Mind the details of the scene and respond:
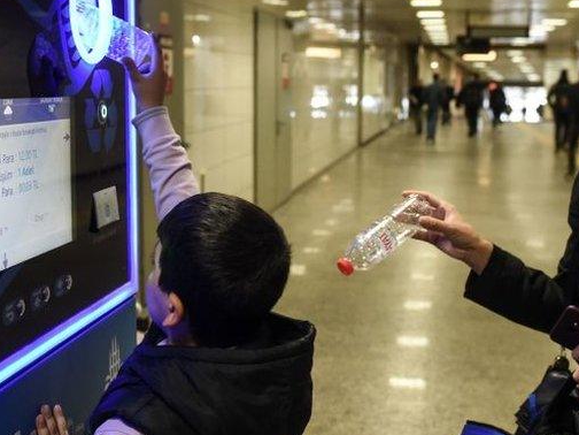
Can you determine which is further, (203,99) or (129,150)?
(203,99)

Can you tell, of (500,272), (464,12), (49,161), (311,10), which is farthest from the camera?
(464,12)

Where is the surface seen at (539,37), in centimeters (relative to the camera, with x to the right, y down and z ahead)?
(725, -521, 2299)

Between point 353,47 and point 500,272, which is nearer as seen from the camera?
point 500,272

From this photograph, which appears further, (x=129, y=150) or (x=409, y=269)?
(x=409, y=269)

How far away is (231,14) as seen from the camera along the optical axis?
7.05 meters

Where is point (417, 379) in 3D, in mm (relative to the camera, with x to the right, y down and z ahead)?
(652, 818, 4128)

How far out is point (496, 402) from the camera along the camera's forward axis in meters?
3.84

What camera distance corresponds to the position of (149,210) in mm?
4870

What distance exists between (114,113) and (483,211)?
766cm

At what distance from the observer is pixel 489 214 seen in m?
8.71

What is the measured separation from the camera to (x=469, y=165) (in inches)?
549

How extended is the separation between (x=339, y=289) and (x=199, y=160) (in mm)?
1425

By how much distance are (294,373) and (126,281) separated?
0.68 metres

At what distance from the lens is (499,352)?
4.52 meters

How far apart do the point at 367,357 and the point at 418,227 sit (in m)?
2.78

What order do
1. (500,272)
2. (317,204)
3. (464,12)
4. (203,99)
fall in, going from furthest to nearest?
(464,12)
(317,204)
(203,99)
(500,272)

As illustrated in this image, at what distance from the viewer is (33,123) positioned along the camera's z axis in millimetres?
1398

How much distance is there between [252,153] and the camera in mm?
8100

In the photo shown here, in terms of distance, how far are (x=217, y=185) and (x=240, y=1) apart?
1842 mm

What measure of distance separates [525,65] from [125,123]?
50.9 m

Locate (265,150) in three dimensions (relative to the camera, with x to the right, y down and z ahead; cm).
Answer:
(-25, -72, 861)

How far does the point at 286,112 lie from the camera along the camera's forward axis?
9498 millimetres
